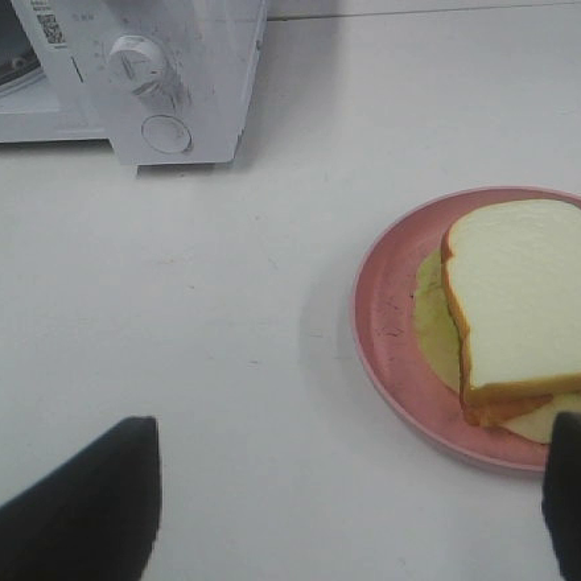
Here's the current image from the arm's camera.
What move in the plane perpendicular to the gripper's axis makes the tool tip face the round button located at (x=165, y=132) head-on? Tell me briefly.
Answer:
Move 13.3 cm to the left and 0.6 cm up.
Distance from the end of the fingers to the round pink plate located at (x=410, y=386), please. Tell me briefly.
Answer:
The gap is 26.7 cm.
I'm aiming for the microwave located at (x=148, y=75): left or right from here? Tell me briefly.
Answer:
Left, as far as I can tell.
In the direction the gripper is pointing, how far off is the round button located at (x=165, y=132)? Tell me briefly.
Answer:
The round button located at (x=165, y=132) is 41.3 cm ahead.
